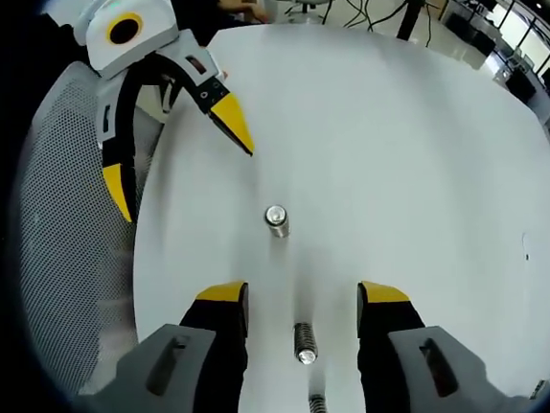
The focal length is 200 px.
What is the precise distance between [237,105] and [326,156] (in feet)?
0.348

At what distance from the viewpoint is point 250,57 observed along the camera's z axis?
264 millimetres

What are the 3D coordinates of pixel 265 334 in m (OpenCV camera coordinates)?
(-0.011, 0.116, 0.158)

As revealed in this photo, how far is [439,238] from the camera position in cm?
16.5

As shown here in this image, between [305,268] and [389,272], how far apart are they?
0.267 ft

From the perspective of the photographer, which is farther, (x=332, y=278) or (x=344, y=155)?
(x=344, y=155)

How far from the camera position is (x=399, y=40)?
0.275 metres

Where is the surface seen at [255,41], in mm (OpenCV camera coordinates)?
(-45, -298, 281)

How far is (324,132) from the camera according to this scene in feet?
0.688

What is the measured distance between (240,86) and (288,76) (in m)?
0.069

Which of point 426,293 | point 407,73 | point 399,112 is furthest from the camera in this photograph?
point 407,73

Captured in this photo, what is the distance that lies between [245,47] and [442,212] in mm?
391

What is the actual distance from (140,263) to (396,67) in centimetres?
47.0

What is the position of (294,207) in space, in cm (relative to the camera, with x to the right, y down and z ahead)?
(1.8, 0.1, 18.9)

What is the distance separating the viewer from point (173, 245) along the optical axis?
18.8cm

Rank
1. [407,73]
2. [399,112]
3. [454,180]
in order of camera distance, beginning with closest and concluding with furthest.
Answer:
[454,180] → [399,112] → [407,73]

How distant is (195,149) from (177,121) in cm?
6.5

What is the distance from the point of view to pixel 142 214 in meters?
0.202

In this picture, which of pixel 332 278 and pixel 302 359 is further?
pixel 332 278

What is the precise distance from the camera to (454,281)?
149mm

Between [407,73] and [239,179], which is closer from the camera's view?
[239,179]

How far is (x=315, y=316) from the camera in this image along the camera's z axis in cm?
15.9

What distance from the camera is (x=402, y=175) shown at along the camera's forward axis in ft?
0.617
